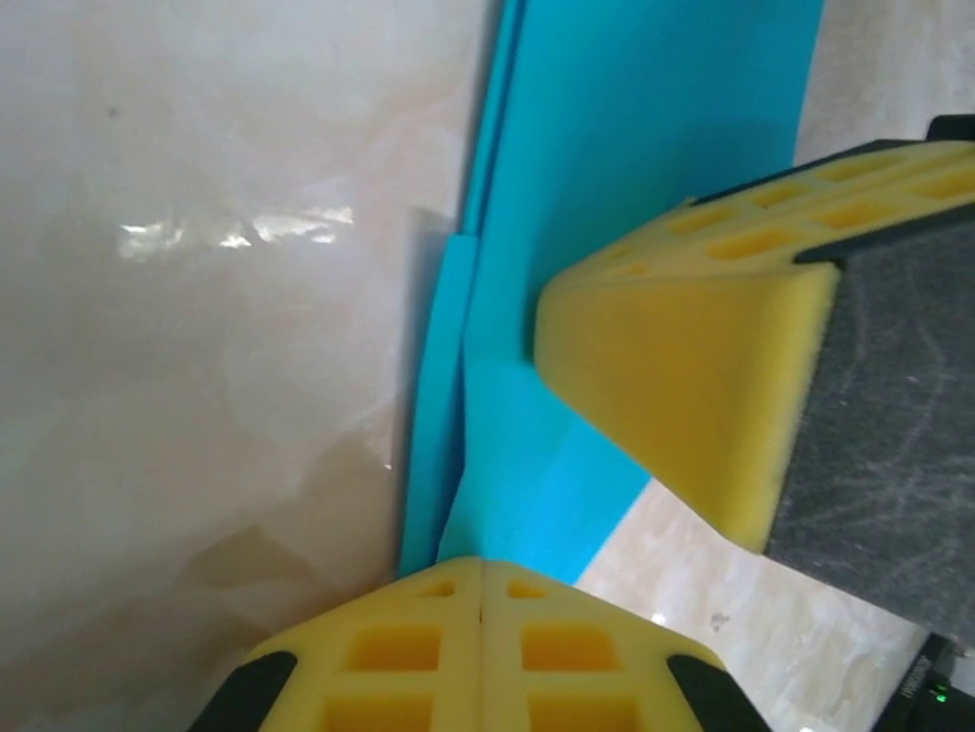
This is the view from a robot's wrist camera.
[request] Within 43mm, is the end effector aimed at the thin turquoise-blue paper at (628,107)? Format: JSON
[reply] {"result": false}
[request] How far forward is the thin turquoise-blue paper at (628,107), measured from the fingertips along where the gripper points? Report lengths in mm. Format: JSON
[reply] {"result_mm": 36}
